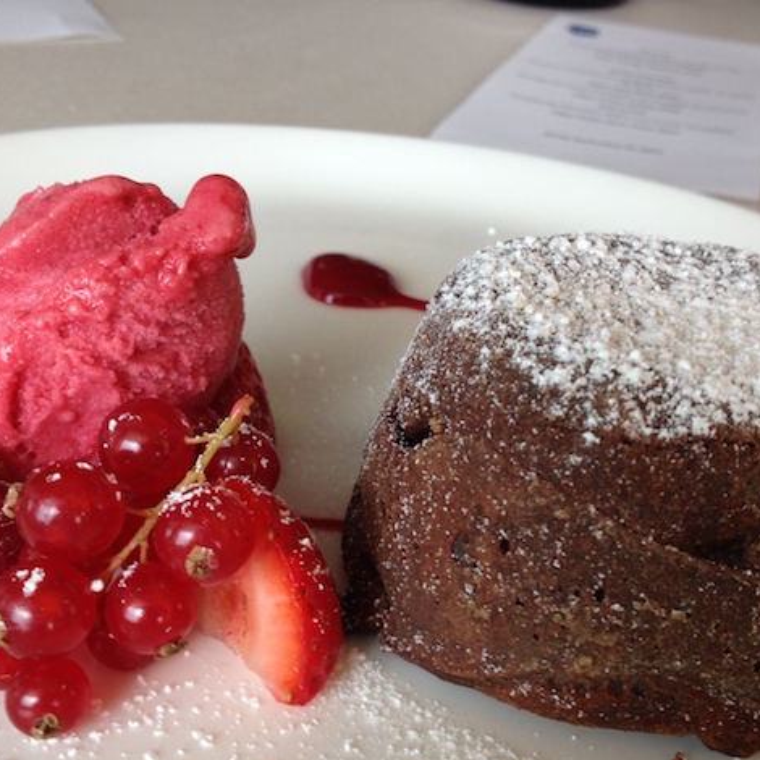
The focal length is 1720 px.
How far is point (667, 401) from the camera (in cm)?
19.8
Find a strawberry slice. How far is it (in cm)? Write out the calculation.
Pixel: (278, 603)
Opposite edges: (256, 484), (295, 704)
Size in pixels = √((295 - 256)² + (704 - 484)²) = 223 px
Real size ≈ 2.7 cm
Depth = focal length × real size / size in pixels = 1720 × 2.7 / 223 = 20.8 cm
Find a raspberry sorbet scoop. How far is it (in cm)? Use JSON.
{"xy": [97, 311], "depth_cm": 22.4}
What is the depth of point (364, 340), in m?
0.28
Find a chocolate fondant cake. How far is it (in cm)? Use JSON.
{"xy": [646, 492], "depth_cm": 19.9}
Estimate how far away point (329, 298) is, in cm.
29.3
